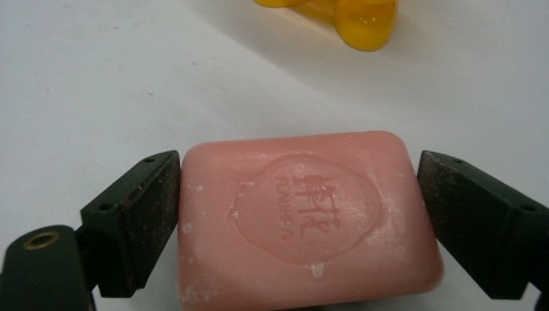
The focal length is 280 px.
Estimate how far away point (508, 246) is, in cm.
6.2
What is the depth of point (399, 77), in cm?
14.4
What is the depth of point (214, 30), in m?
0.16
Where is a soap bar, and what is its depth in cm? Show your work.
Pixel: (306, 230)
Edges: (178, 230), (426, 213)
Apparent span = √((426 - 178)² + (230 - 213)²) = 249 px
Real span ≈ 6.8 cm
Depth = focal length · real span / apparent span = 280 · 6.8 / 249 = 7.6 cm
